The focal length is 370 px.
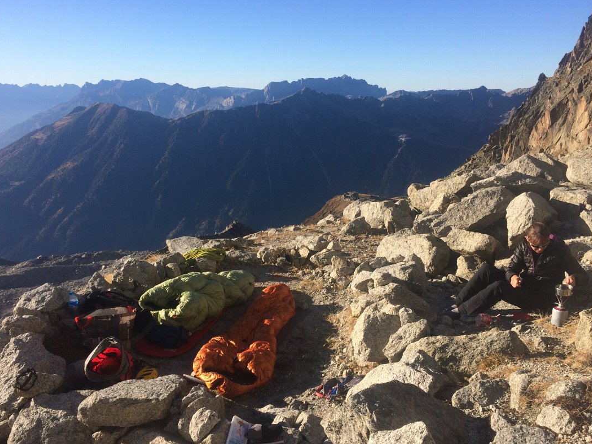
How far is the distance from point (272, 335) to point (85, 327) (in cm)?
274

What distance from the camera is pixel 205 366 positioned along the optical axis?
4588 millimetres

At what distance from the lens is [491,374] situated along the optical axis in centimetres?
352

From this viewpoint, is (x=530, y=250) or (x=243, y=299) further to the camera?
(x=243, y=299)

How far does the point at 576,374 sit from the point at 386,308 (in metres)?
2.16

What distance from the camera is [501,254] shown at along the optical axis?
6084mm

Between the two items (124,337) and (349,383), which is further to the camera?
(124,337)

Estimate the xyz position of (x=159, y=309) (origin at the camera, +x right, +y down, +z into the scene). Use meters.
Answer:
(-2.30, 1.47, 6.27)

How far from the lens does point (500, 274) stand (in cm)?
485

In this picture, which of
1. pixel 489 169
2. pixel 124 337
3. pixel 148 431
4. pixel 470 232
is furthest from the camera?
pixel 489 169

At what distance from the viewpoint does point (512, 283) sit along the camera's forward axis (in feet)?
15.0

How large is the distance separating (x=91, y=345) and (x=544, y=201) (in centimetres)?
756

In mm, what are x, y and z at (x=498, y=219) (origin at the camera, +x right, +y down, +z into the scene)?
(3577, -43, 6690)

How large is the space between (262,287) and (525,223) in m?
4.84

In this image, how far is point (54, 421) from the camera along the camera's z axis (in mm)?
3756

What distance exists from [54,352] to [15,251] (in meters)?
83.6

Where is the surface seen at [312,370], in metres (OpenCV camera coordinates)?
(0.22, 1.95, 4.93)

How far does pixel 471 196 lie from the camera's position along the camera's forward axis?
703 cm

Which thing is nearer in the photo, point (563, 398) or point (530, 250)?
point (563, 398)

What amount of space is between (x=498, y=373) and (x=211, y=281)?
15.6 ft

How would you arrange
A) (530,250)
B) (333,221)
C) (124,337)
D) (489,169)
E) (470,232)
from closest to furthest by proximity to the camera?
(530,250) < (124,337) < (470,232) < (489,169) < (333,221)

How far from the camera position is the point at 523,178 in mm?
7402

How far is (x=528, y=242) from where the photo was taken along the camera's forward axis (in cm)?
459
